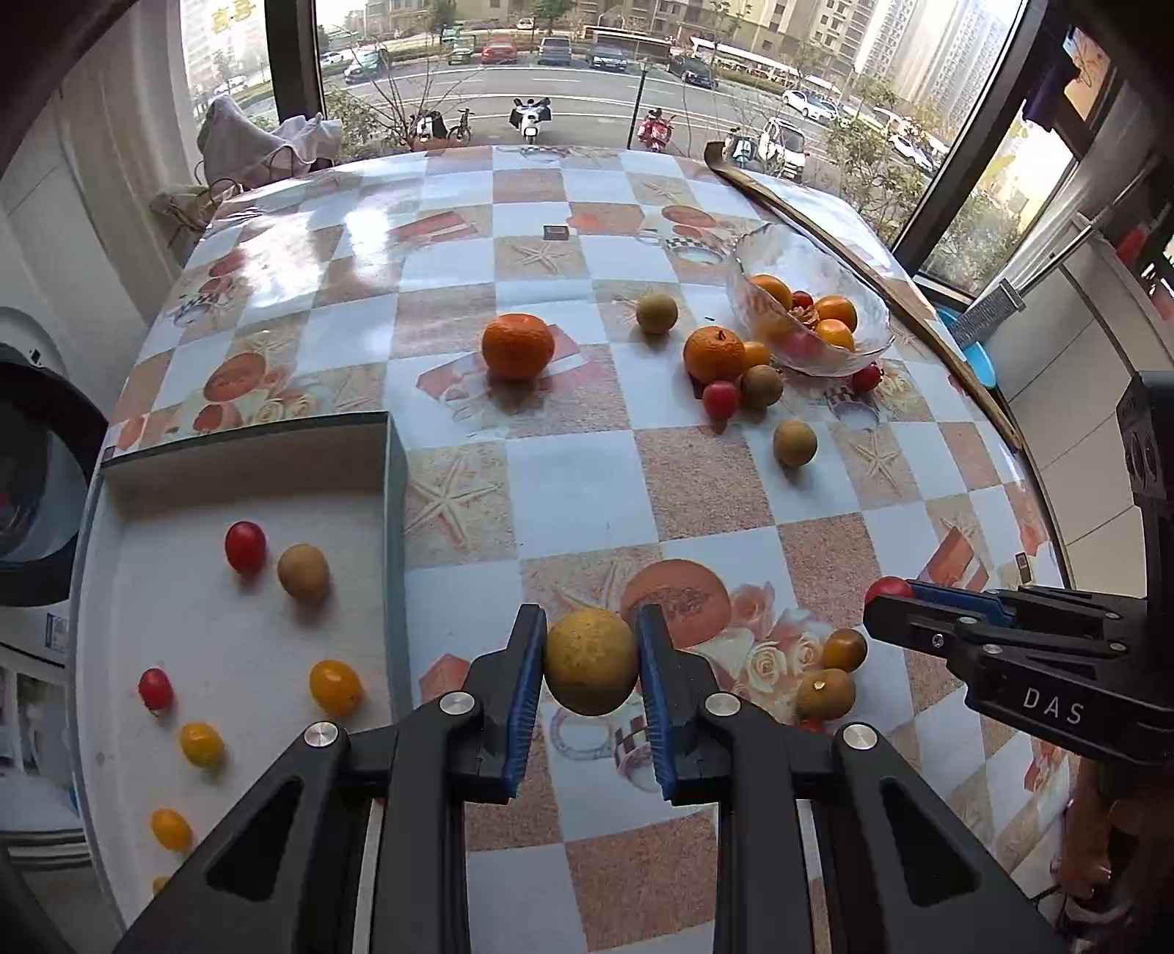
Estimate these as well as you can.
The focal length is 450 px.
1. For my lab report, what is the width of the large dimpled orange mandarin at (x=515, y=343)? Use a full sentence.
To fit around the large dimpled orange mandarin at (x=515, y=343), the fingers should spread 3.8cm.
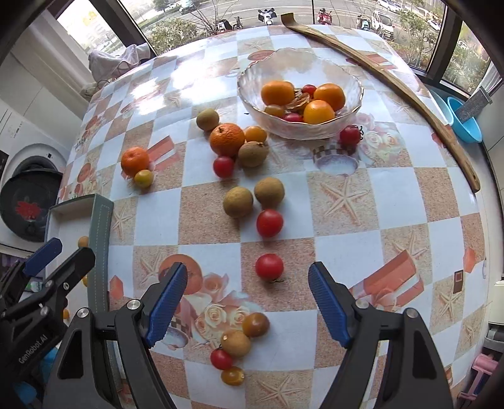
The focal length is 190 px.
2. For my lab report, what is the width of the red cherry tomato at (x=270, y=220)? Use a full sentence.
To fit around the red cherry tomato at (x=270, y=220), the fingers should spread 2.2cm.
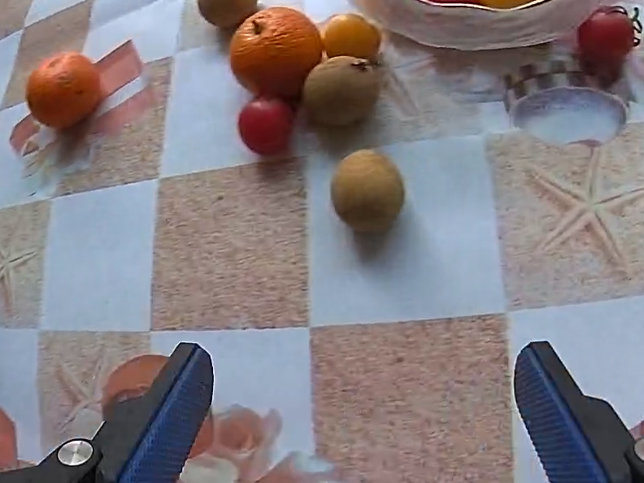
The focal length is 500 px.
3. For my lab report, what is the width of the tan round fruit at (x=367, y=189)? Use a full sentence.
To fit around the tan round fruit at (x=367, y=189), the fingers should spread 2.4cm.
